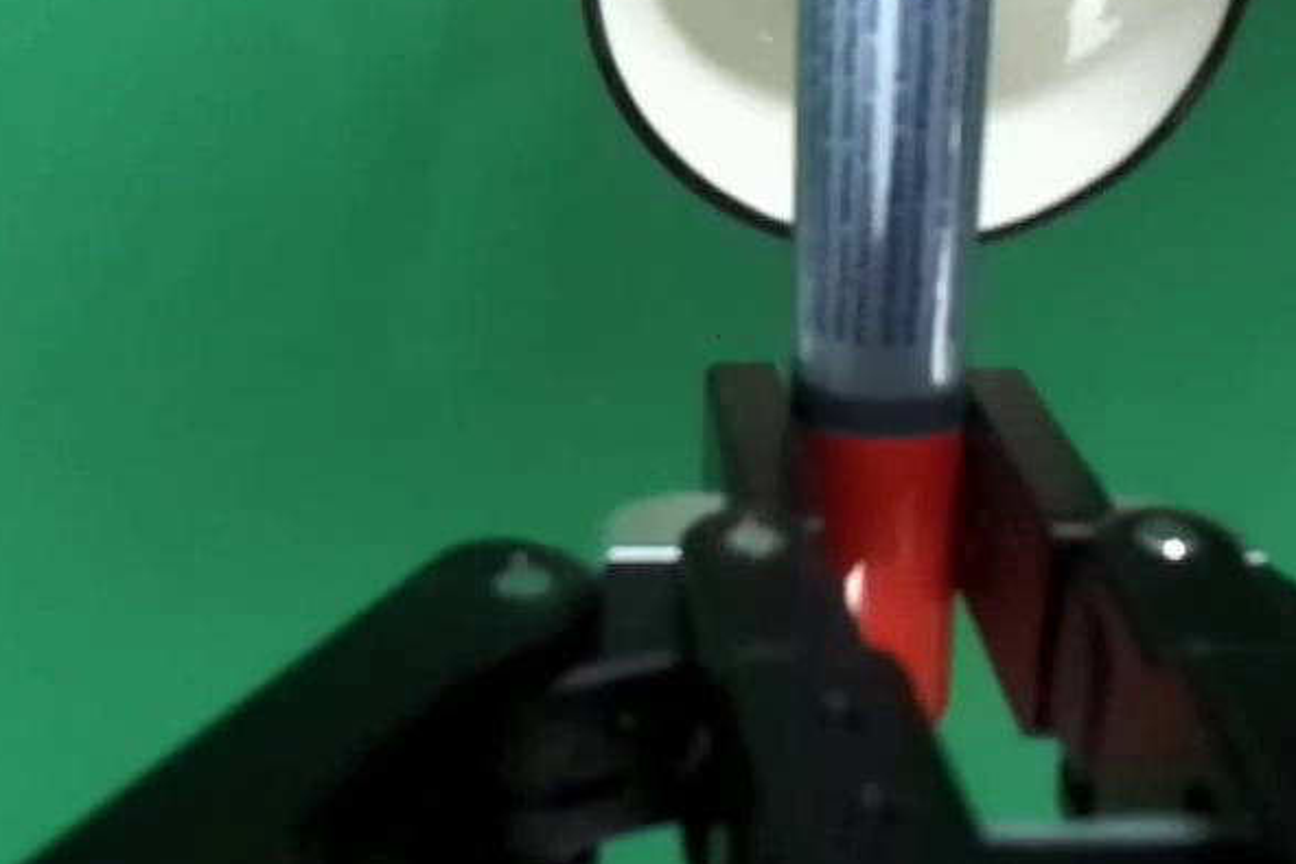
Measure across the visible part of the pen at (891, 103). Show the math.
True size ~ 1.7 cm
Edge pixels: (796, 98), (984, 108)
Apparent size = sqrt((984 - 796)**2 + (108 - 98)**2) = 188 px
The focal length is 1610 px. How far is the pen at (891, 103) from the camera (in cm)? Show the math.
Distance = focal length * true size / apparent size = 1610 * 1.7 / 188 = 14.6 cm
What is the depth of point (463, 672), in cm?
10.9
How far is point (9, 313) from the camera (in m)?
0.386
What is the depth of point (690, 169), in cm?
24.9
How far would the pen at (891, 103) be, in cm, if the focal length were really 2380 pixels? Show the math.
Distance = focal length * true size / apparent size = 2380 * 1.7 / 188 = 21.5 cm
